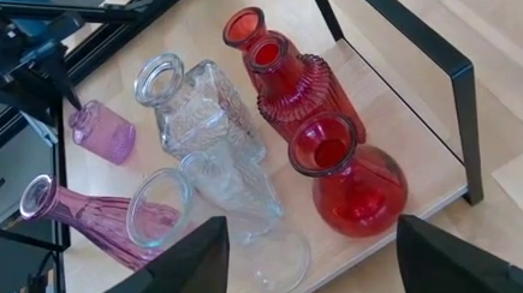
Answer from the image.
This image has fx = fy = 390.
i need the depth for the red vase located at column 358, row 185 26 cm.
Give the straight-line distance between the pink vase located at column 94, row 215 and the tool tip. 25 cm.
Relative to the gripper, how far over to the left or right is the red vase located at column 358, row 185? Right: 4 cm.
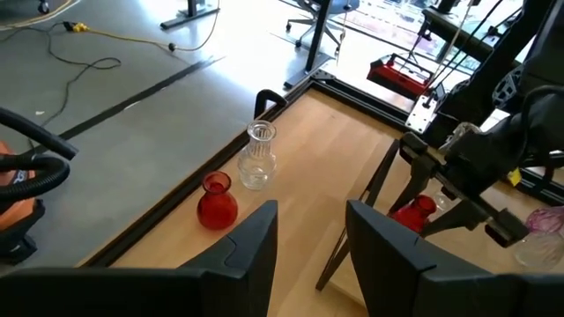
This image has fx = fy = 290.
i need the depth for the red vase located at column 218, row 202 45 cm.
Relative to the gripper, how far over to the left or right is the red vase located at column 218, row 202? Left: 12 cm.
